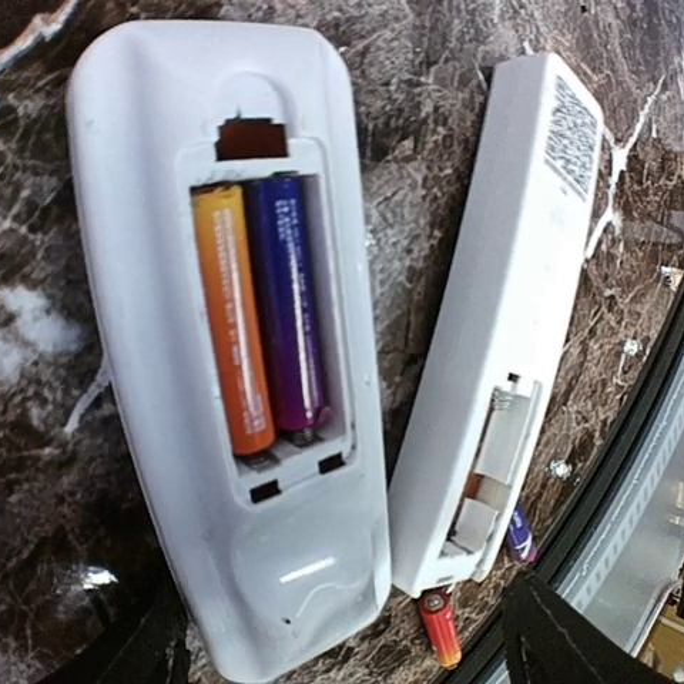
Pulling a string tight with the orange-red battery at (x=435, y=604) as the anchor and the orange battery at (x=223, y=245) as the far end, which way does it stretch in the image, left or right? left
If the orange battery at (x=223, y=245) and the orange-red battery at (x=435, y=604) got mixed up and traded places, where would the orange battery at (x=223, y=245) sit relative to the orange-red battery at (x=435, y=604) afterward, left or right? right
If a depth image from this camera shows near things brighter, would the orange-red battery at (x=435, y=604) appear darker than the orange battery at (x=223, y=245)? yes
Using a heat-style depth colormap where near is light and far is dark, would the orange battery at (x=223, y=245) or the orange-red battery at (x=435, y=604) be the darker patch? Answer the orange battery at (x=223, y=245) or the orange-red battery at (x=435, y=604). the orange-red battery
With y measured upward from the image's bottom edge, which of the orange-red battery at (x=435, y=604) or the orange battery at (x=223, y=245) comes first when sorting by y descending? the orange battery
